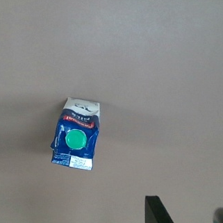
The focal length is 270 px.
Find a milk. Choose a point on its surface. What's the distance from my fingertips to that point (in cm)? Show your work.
Where the fingertips would meet: pixel (65, 201), depth ≈ 16.4 cm
Milk: pixel (76, 135), depth ≈ 43.7 cm
Ahead = object depth - fingertip depth = 43.7 - 16.4 = 27.3 cm
Right of the fingertips ≈ 0.0 cm
Down from the fingertips ≈ -0.7 cm
Straight-line distance = √(ahead² + right² + down²) = √(27.3² + 0.0² + (-0.7)²) = 27.3 cm
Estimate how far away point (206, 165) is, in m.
0.656
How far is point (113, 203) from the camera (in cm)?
67.8
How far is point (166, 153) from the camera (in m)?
0.652
